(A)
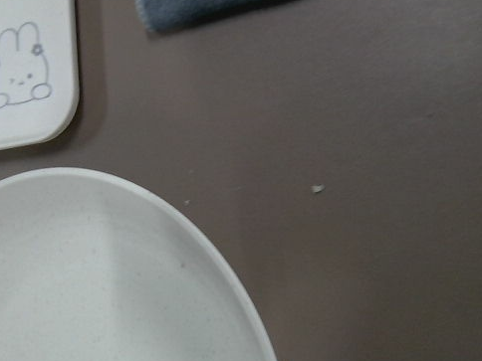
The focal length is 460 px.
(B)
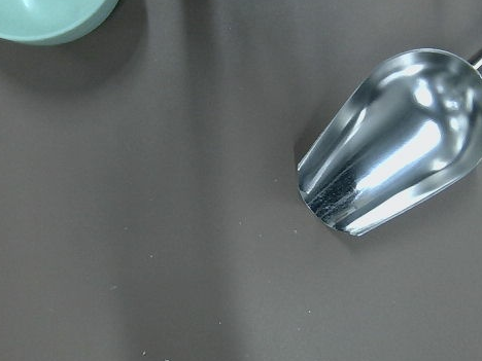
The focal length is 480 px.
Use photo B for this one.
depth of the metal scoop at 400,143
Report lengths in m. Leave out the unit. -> 0.350
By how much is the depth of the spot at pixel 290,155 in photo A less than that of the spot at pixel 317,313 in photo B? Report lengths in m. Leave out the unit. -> 0.083
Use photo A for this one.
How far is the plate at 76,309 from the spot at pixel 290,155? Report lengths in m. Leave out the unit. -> 0.152
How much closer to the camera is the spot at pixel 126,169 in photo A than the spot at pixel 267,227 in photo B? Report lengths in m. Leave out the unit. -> 0.052
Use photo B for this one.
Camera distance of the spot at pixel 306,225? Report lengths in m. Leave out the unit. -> 0.371
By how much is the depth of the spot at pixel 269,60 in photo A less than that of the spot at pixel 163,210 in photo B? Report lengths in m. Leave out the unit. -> 0.086
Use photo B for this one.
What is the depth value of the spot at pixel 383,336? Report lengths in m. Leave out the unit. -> 0.362
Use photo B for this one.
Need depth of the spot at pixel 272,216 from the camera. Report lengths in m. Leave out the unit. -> 0.374
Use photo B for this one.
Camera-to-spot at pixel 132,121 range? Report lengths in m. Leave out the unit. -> 0.387
